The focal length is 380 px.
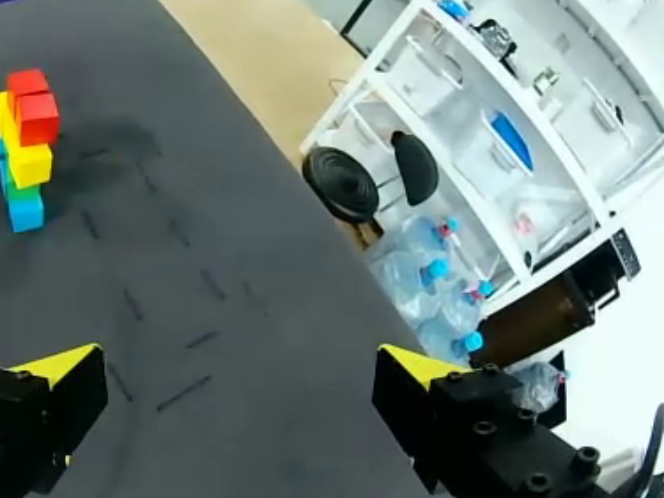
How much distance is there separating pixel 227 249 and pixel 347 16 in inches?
132.61

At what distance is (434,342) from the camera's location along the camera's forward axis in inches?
44.27

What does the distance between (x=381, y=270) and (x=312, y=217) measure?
0.767m

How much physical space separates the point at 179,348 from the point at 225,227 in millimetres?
149

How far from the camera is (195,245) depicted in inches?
14.38

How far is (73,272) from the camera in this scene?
272 millimetres

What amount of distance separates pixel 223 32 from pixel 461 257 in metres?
1.874

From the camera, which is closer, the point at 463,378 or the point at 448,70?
the point at 463,378

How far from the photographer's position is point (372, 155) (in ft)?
5.181

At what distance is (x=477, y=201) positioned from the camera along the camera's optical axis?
1.353 metres

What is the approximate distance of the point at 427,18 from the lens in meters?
1.450

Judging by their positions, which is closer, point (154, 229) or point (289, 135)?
point (154, 229)

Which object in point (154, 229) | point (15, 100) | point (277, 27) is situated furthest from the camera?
point (277, 27)

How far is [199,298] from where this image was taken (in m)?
0.339

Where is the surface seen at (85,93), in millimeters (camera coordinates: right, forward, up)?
(-301, 364, 196)

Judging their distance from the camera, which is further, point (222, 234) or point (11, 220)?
point (222, 234)

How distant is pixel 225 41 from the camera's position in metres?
1.925

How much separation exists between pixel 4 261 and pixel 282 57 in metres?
2.347

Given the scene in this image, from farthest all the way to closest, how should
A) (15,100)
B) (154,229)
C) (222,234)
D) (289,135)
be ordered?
1. (289,135)
2. (222,234)
3. (154,229)
4. (15,100)

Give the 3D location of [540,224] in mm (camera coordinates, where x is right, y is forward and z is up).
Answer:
(1025, 1614, 96)

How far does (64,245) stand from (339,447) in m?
0.335

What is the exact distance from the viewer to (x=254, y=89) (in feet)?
6.045

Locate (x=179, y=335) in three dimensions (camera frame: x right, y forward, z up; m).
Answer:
(-0.133, 0.310, -0.080)
